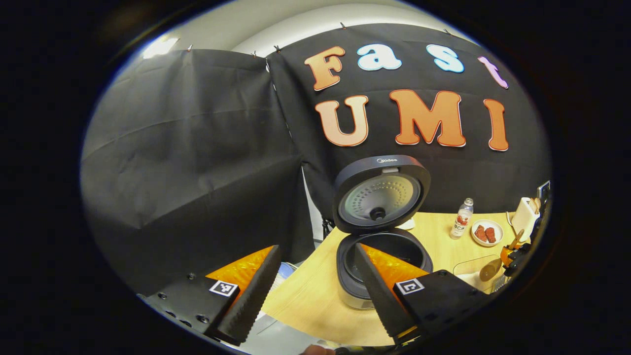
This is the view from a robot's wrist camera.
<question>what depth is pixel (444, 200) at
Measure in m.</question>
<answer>~0.638m</answer>
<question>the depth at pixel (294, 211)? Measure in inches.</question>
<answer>~46.0in</answer>
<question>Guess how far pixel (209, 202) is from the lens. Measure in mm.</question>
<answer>~569mm</answer>
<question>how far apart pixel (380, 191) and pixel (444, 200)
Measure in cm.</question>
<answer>~64.7cm</answer>
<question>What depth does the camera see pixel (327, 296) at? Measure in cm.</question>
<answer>~35.8cm</answer>
